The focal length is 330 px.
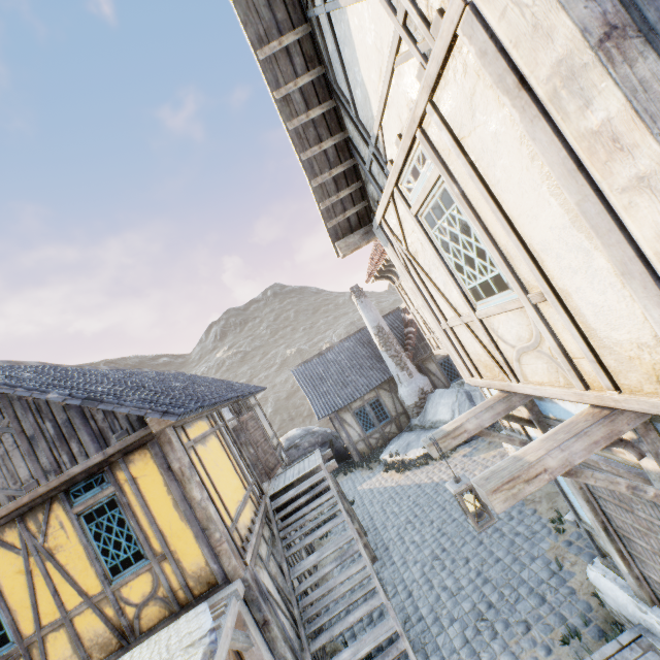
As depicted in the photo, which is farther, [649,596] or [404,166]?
[649,596]

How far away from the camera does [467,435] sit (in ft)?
13.2

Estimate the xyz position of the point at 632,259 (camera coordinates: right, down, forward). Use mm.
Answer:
(1713, -400, 1867)

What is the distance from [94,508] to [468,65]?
7.71 meters

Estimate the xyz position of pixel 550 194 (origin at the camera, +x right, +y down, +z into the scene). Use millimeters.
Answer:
(1450, -893, 2174)

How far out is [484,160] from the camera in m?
2.54

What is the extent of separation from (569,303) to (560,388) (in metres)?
1.01

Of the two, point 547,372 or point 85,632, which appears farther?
point 85,632

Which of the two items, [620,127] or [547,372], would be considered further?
[547,372]

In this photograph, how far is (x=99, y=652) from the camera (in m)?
5.34

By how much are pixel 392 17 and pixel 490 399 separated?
4.17 metres

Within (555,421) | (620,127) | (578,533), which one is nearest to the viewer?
(620,127)

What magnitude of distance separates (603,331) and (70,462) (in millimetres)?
7311

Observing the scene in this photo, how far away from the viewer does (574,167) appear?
1.89m

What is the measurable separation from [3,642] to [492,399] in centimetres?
840

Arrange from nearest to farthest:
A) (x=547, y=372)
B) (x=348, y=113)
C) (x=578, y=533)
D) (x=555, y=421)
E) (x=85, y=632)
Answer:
(x=547, y=372), (x=555, y=421), (x=348, y=113), (x=85, y=632), (x=578, y=533)

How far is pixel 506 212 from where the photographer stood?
261 cm

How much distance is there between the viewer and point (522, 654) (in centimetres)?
514

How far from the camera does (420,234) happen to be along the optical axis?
13.6ft

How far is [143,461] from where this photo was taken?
228 inches

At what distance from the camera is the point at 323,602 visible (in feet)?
21.9

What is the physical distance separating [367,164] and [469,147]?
2574mm

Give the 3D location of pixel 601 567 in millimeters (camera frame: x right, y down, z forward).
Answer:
(3834, 3354, 4656)
